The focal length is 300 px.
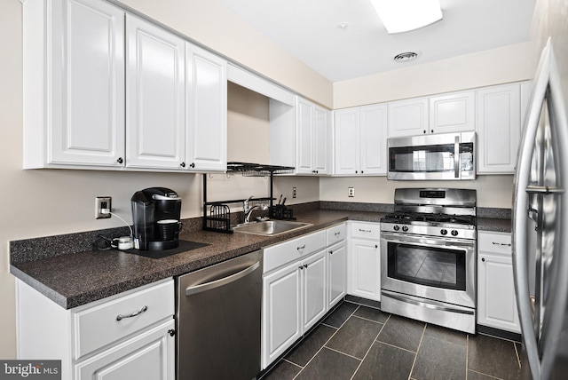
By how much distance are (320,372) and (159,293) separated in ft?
4.29

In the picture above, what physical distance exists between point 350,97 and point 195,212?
7.43ft

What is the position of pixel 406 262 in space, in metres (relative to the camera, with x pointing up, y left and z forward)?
(-0.67, -1.14, 2.76)

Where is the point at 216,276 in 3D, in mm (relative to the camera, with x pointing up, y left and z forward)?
(-453, 351, 1550)

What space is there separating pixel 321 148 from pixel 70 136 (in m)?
2.46

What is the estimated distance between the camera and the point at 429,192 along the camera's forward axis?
10.3ft

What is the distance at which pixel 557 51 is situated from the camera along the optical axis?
25.7 inches

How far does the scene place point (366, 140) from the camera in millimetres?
3342

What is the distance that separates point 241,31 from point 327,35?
28.6 inches

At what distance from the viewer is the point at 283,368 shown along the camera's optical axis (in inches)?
79.7

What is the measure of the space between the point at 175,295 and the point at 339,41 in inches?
92.2

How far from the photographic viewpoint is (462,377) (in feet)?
6.36

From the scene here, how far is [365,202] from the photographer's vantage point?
363 cm

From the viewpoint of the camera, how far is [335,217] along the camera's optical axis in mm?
2963

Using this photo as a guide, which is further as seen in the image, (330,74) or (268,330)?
(330,74)

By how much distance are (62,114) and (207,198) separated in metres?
1.18

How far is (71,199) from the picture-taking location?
1.56 metres

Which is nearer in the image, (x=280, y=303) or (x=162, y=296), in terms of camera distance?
(x=162, y=296)

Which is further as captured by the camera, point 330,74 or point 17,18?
point 330,74

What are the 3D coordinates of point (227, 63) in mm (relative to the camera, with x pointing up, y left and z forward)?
(903, 402, 2115)

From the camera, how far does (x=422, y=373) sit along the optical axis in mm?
1981

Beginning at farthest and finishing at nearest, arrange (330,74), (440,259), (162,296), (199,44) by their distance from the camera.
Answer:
(330,74)
(440,259)
(199,44)
(162,296)

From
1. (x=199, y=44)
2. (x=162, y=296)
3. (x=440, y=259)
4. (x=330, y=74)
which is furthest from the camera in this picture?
(x=330, y=74)
